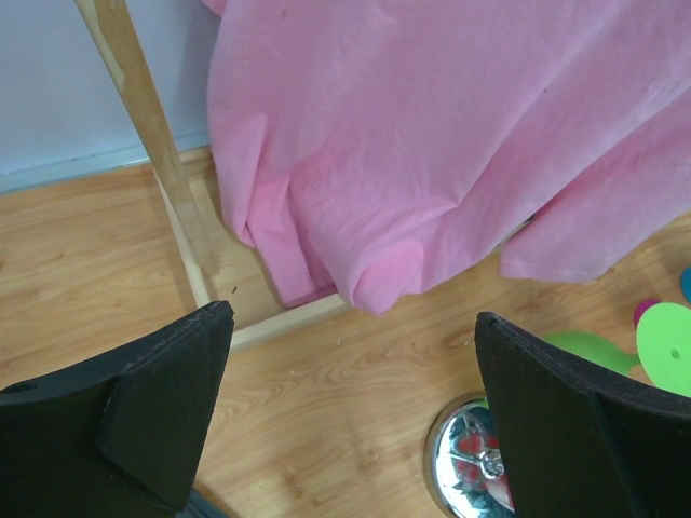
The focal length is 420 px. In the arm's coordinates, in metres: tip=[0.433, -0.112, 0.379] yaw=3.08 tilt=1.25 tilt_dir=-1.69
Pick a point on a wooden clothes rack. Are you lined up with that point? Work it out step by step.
Wooden clothes rack: pixel (106, 16)
Where the gripper would land if it went straight down: (300, 391)
Gap right in the image ≈ -0.101 m
Gap up in the image ≈ 0.109 m
Image right, in the arm's axes = (cos(yaw), sin(yaw)) = (cos(3.08), sin(3.08)) = (-0.998, 0.062)
Image up, in the arm's axes = (-sin(yaw), cos(yaw)) = (-0.062, -0.998)
Move = gap right · image right + gap up · image up = -0.101 · (-0.998, 0.062) + 0.109 · (-0.062, -0.998) = (0.094, -0.115) m
Goal = tip + move = (0.433, -0.112) + (0.094, -0.115) = (0.527, -0.227) m
Length of the move = √(0.094² + (-0.115)²) = 0.149 m
Lined up (within 0.02 m)? 0.149 ≥ 0.02, so no
